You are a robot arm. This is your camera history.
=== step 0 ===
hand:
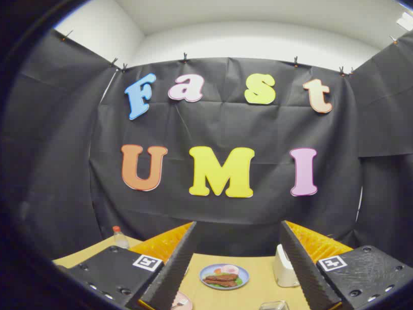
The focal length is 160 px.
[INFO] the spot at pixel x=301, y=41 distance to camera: 920 mm
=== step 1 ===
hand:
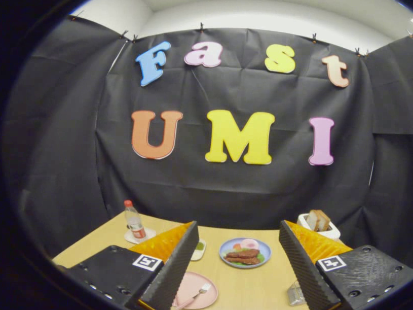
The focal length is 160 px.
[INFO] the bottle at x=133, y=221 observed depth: 562 mm
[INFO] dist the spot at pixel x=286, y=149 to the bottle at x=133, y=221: 834 mm
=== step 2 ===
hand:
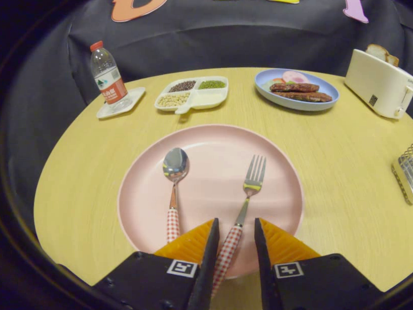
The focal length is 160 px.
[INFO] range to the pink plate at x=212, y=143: 236 mm
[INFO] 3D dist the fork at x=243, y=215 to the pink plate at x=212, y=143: 124 mm
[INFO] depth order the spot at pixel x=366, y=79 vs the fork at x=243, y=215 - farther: The spot at pixel x=366, y=79
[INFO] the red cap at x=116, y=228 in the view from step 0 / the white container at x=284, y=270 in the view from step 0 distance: 684 mm
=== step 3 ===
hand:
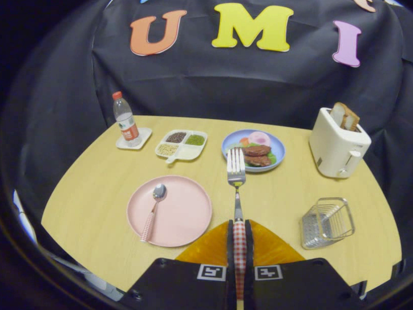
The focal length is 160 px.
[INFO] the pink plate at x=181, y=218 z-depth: 348 mm
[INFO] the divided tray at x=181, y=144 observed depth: 559 mm
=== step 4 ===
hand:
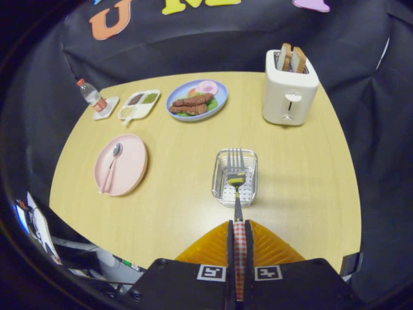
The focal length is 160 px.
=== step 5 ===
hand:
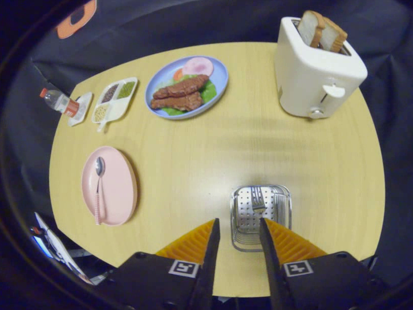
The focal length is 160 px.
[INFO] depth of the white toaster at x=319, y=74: 158 mm
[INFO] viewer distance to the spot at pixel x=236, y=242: 262 mm
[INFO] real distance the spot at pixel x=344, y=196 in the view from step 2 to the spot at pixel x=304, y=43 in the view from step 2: 685 mm
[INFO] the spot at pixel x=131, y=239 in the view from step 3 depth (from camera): 304 mm
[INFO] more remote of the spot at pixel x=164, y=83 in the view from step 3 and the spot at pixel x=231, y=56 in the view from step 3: The spot at pixel x=164, y=83 in the view from step 3
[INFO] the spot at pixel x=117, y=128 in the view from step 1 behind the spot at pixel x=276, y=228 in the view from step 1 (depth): 145 mm
